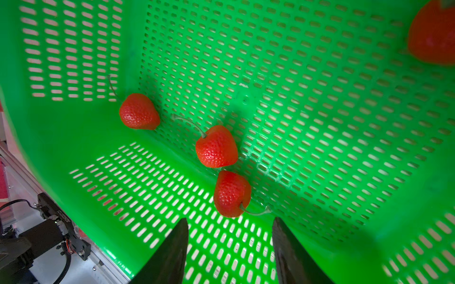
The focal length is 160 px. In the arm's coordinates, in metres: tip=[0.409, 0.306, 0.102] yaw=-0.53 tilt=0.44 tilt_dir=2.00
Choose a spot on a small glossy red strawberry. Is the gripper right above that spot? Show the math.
Small glossy red strawberry: at (233, 187)
Where the gripper would land: (255, 173)
Offset right in the picture ~ -0.018 m
Offset up in the picture ~ -0.008 m
Picture right, in the arm's axes = (cos(yaw), sin(yaw)) = (cos(-0.53), sin(-0.53)) = (0.863, -0.506)
Picture up, in the arm's axes = (-sin(yaw), cos(yaw)) = (0.506, 0.863)
Move = offset right * picture right + offset up * picture up = -0.018 * (0.863, -0.506) + (-0.008) * (0.506, 0.863) = (-0.020, 0.002) m
New position = tip + move = (0.409, 0.306) + (-0.020, 0.002) = (0.389, 0.308) m
Length of the move = sqrt((-0.020)**2 + 0.002**2) = 0.02010 m
Lined up (within 0.02 m)? 0.02010 >= 0.02, so no
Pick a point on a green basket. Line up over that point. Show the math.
Green basket: at (337, 113)
Where the gripper would land: (255, 173)
Offset right in the picture ~ 0.065 m
Offset up in the picture ~ 0.061 m
Picture right, in the arm's axes = (cos(yaw), sin(yaw)) = (cos(-0.53), sin(-0.53)) = (0.863, -0.506)
Picture up, in the arm's axes = (-sin(yaw), cos(yaw)) = (0.506, 0.863)
Move = offset right * picture right + offset up * picture up = 0.065 * (0.863, -0.506) + 0.061 * (0.506, 0.863) = (0.087, 0.020) m
New position = tip + move = (0.409, 0.306) + (0.087, 0.020) = (0.496, 0.326) m
Length of the move = sqrt(0.087**2 + 0.020**2) = 0.089 m
Lined up before the move (within 0.02 m)? 0.089 >= 0.02, so no
